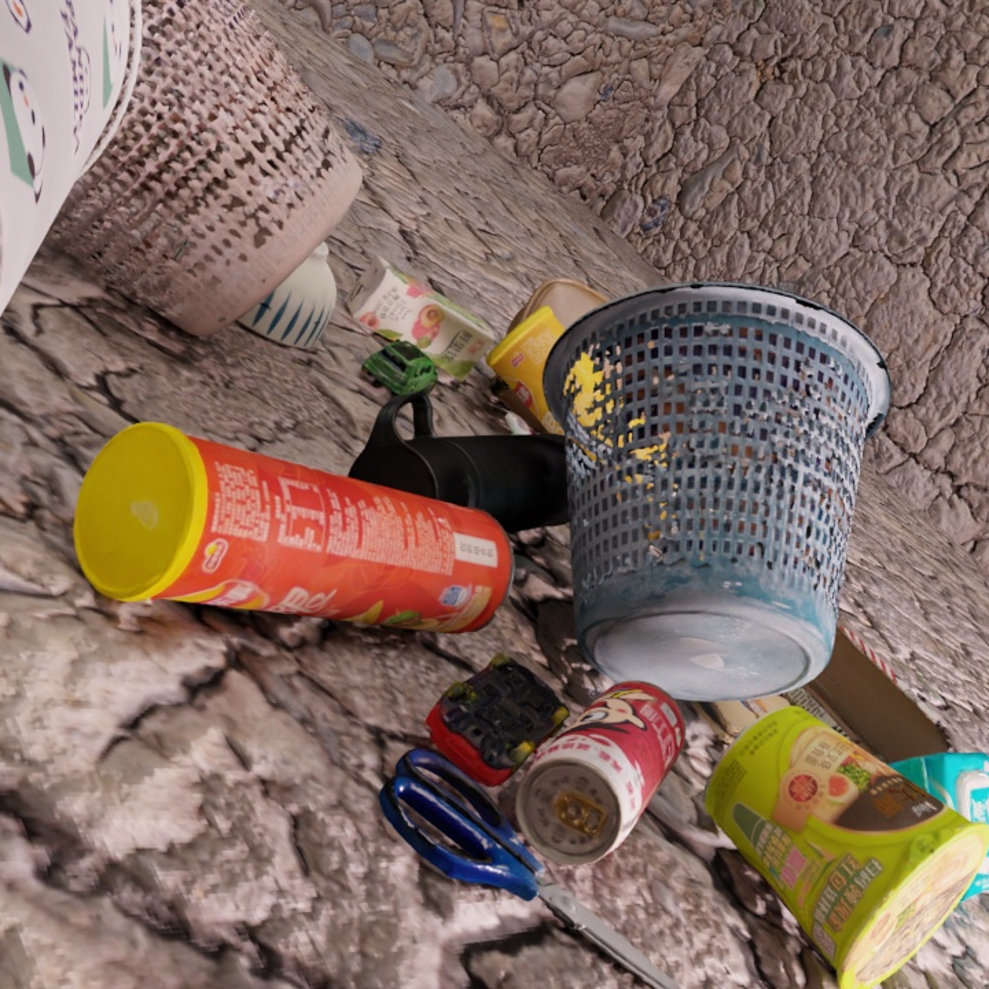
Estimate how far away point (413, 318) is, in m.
1.070
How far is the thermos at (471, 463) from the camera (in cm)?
80.8
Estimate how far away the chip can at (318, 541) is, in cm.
58.2
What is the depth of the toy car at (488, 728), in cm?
60.3
